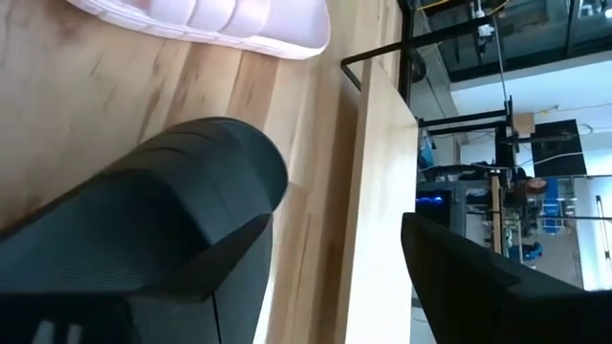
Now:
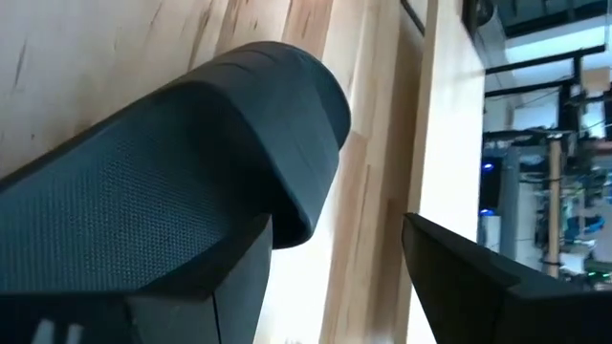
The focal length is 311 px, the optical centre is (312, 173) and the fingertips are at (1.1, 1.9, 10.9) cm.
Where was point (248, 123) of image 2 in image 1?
[181, 201]
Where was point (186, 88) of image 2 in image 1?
[126, 174]
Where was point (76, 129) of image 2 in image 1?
[27, 207]
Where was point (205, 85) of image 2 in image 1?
[142, 171]
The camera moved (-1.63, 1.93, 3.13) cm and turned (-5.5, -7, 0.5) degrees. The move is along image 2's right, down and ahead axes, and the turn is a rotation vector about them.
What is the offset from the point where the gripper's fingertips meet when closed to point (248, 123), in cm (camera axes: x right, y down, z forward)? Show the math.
Match in image 1: (181, 201)
Lens distortion: small
With the camera's turn undone = (181, 201) rotated by (5.5, 7, -0.5) degrees = (224, 171)
Disparity in y = 171 - 123 = 48 px
Pixels from centre = 171 - 173 = -2 px
Depth = (focal length * move down - pixels from centre * move ahead) / disparity = (311 * 1.93 - (-2) * 3.13) / 48 = (600.23 - (-6.26)) / 48 = 606.49 / 48 = 12.6 cm
Right of the camera = (x - centre x) * depth / focal length = (248 - 312) * 12.6 / 311 = -2.6 cm
Down from the camera = (y - centre y) * depth / focal length = (123 - 173) * 12.6 / 311 = -2.0 cm
From the fingertips = (right, down, depth) - fingertips = (-2.6, -2.0, 12.6) - (1.1, 1.9, 10.9) = (-3.7, -3.9, 1.7) cm
If I closed now, would that point be between the fingertips? no
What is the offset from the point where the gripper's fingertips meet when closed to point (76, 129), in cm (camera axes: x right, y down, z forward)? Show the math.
Match in image 1: (27, 207)
Lens distortion: small
With the camera's turn undone = (27, 207) rotated by (5.5, 7, -0.5) degrees = (92, 177)
Disparity in y = 177 - 129 = 48 px
Pixels from centre = 177 - 173 = 4 px
Depth = (focal length * move down - pixels from centre * move ahead) / disparity = (311 * 1.93 - 4 * 3.13) / 48 = (600.23 - 12.52) / 48 = 587.71 / 48 = 12.2 cm
Right of the camera = (x - centre x) * depth / focal length = (76 - 312) * 12.2 / 311 = -9.3 cm
Down from the camera = (y - centre y) * depth / focal length = (129 - 173) * 12.2 / 311 = -1.7 cm
From the fingertips = (right, down, depth) - fingertips = (-9.3, -1.7, 12.2) - (1.1, 1.9, 10.9) = (-10.4, -3.6, 1.3) cm
If I closed now, would that point be between the fingertips? no
